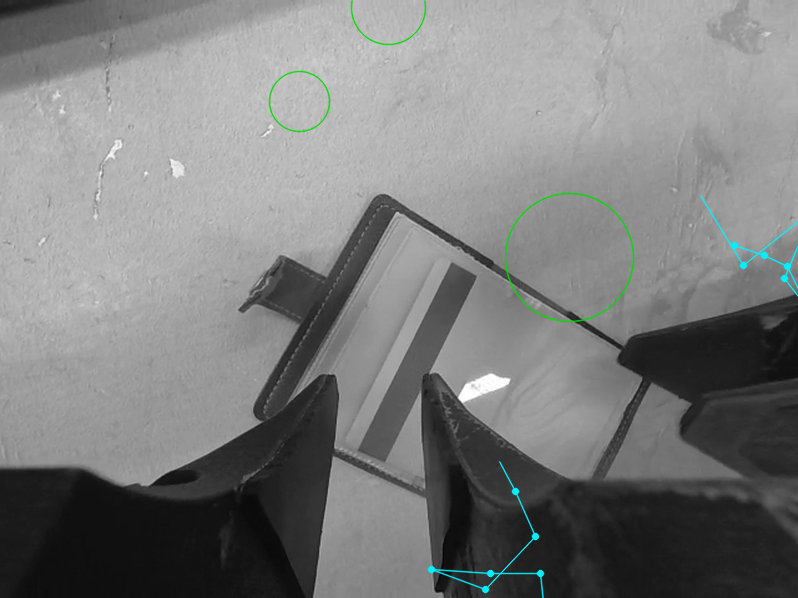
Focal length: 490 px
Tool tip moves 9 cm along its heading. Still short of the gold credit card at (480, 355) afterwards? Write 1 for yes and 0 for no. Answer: 0
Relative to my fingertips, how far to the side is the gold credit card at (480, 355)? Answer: 4.0 cm to the right
